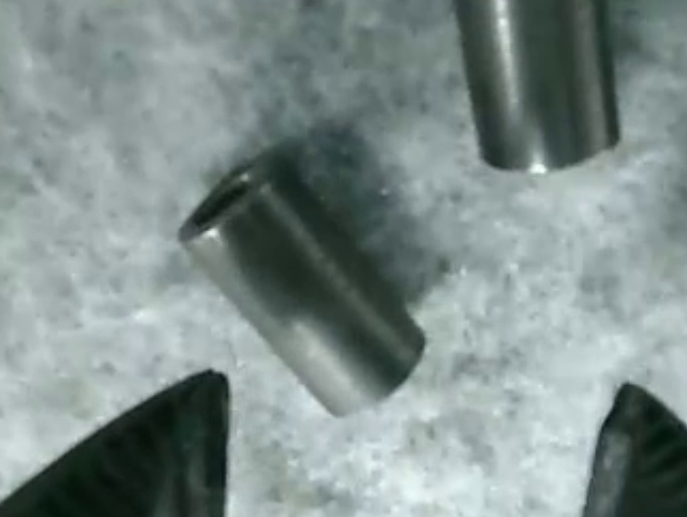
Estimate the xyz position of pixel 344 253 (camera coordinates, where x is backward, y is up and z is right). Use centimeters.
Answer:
(-12.8, 0.1, 0.0)

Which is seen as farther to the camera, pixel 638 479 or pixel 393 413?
pixel 393 413

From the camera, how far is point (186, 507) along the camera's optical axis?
113 mm

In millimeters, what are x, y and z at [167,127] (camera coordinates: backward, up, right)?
(-127, 18, -24)

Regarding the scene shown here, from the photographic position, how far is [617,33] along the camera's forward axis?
0.408 feet

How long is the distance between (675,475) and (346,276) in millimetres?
46

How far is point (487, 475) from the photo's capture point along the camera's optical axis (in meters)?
0.154

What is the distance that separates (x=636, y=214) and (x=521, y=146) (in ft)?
0.086

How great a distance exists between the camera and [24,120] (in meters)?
0.126

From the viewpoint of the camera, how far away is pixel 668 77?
127mm

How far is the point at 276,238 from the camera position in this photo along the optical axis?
122 millimetres

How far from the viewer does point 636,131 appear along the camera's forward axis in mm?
130

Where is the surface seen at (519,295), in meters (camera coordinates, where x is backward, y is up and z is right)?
(-0.140, -0.005, 0.025)

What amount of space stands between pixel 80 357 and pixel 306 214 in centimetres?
4.3

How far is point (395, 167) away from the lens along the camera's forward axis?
13.1 cm

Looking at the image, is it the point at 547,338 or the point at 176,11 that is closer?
the point at 176,11

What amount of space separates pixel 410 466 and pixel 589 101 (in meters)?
0.065

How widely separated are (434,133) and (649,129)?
2.9 centimetres

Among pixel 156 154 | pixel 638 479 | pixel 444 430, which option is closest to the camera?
pixel 638 479

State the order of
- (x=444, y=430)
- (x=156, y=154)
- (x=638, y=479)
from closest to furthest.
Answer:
(x=638, y=479) < (x=156, y=154) < (x=444, y=430)

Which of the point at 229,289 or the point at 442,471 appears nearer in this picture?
the point at 229,289

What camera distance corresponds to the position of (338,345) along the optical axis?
0.420 ft

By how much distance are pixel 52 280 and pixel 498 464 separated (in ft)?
0.241
